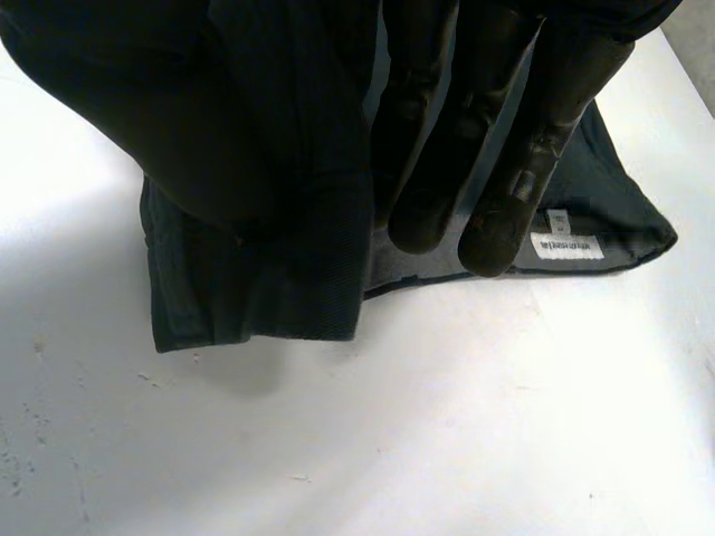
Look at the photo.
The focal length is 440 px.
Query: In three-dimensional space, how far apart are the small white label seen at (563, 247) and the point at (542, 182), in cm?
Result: 18.3
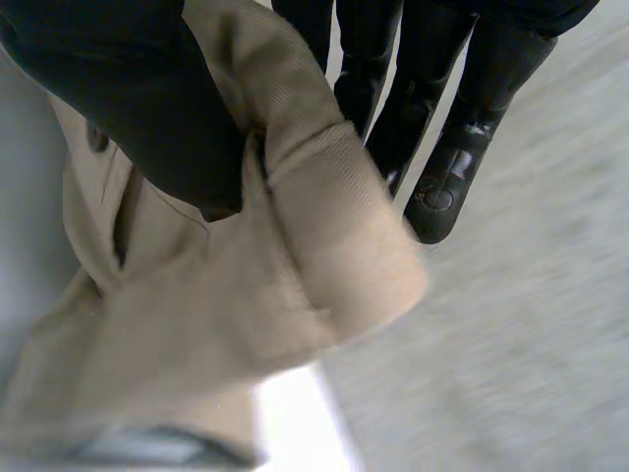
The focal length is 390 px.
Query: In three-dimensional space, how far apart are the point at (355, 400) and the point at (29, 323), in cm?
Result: 39.6
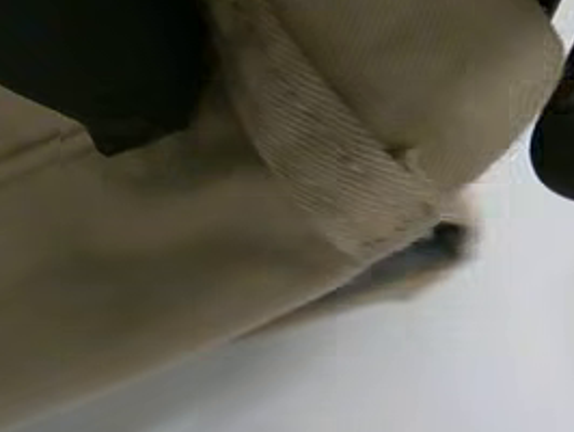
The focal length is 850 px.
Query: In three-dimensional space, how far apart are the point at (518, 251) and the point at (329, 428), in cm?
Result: 11.6
